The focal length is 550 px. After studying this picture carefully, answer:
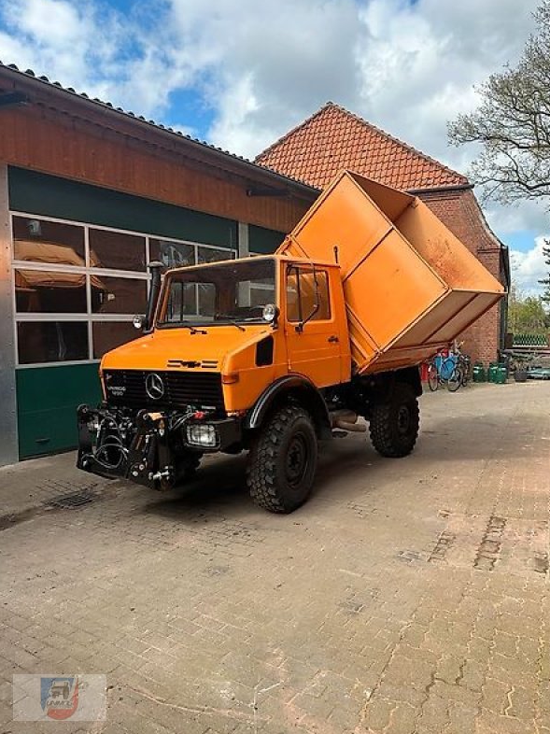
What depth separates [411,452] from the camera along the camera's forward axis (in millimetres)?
7365

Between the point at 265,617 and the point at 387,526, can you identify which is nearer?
the point at 265,617

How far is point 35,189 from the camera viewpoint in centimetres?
714

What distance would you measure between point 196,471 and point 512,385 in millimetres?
12575

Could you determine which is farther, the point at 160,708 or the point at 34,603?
the point at 34,603

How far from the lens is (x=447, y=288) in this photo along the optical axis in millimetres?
5457

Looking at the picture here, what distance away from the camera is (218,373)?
4470 millimetres

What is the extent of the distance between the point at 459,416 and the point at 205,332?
22.3 feet

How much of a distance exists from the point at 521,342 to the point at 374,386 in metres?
25.9

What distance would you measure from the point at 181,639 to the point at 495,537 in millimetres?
2678

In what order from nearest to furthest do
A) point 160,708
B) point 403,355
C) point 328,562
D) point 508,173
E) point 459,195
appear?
point 160,708 → point 328,562 → point 403,355 → point 459,195 → point 508,173

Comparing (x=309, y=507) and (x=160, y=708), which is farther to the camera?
(x=309, y=507)

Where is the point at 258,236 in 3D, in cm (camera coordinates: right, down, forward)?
(-35, -273, 1155)

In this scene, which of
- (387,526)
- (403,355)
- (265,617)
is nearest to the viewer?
(265,617)

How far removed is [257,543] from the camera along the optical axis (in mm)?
4351

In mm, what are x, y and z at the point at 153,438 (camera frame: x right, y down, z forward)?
(-990, 582, 4502)

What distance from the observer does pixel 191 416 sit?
4.52 meters

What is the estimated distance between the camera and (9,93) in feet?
20.1

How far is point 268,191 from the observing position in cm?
1091

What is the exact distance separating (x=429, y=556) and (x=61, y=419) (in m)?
5.43

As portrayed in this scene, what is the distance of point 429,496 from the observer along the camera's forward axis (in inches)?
216

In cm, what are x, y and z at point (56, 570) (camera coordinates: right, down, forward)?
(-156, 145, 395)

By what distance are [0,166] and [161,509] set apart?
15.2 feet
